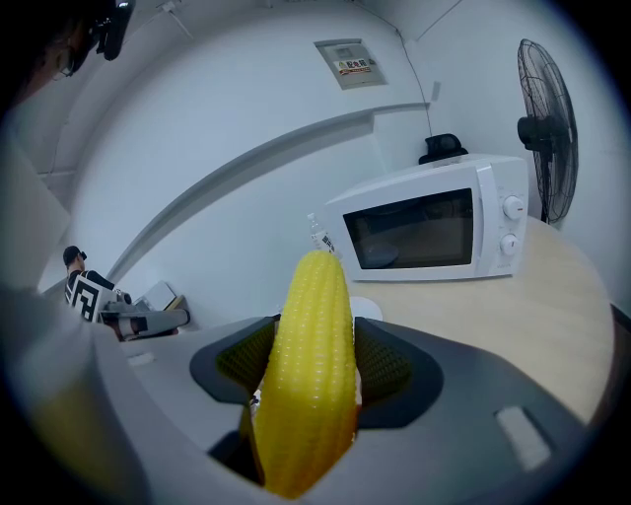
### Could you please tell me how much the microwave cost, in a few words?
Sorry, the photo can't show that.

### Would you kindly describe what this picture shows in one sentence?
A gripper holds a yellow corn cob in front of a white microwave on a light wooden table, with a black fan to the right and a person in a dark cap in the background on the left.

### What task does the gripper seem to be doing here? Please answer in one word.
Grasping

### I want to know how far the point at (332, 262) is from the camera.
10.4 cm.

### Please tell me the depth of the point at (361, 273) as seen from the camera.
41.1 cm.

### Give an estimate of the distance between the point at (271, 187) and the corn cob seen at (314, 355).
122.0 cm.

